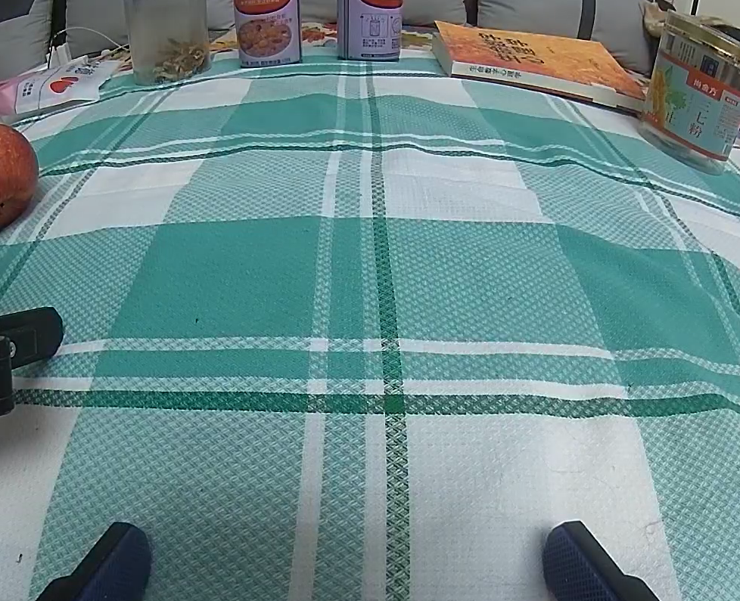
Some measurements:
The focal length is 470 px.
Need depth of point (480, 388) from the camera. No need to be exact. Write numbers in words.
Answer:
five inches
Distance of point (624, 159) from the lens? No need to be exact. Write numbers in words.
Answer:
eleven inches
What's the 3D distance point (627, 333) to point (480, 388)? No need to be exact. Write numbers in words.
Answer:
three inches
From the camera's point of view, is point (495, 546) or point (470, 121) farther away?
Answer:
point (470, 121)
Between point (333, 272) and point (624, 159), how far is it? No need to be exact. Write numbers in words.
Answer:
nine inches
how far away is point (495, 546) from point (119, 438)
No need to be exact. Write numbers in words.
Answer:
four inches
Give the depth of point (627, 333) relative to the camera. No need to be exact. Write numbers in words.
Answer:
six inches
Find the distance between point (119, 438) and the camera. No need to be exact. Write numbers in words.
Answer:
five inches
